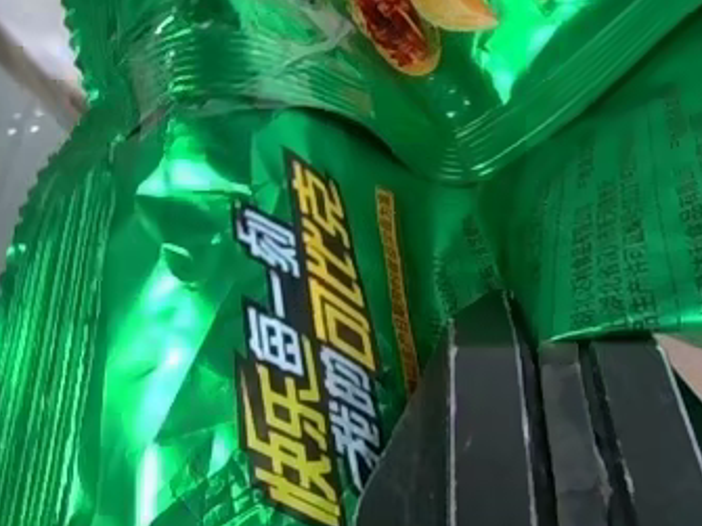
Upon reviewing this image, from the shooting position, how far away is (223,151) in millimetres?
90

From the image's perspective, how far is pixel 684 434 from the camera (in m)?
0.06

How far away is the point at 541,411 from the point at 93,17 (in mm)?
77

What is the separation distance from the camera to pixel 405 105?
0.370ft

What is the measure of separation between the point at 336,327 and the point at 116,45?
0.05 m

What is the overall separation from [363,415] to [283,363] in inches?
0.40

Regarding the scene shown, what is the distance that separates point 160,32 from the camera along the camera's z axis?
101mm

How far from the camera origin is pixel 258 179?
90 mm

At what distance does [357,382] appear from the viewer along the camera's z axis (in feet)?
0.28

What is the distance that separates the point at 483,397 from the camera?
0.07 meters

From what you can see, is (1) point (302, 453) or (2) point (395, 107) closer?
(1) point (302, 453)

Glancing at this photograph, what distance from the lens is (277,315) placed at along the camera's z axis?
3.31 inches

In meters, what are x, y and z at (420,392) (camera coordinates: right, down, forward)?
(0.006, 0.012, 0.076)

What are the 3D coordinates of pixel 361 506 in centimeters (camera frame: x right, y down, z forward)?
(0.1, 1.9, 6.5)

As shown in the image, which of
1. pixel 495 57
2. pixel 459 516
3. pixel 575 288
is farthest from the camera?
pixel 495 57

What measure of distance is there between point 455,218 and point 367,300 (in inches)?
0.88

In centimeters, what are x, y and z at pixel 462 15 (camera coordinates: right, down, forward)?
(1.6, -3.5, 11.5)

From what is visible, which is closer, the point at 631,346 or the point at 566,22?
the point at 631,346

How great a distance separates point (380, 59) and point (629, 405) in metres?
0.06

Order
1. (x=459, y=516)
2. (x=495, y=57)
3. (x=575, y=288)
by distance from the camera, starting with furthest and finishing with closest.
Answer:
1. (x=495, y=57)
2. (x=575, y=288)
3. (x=459, y=516)

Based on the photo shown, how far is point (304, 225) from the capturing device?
9.1 cm
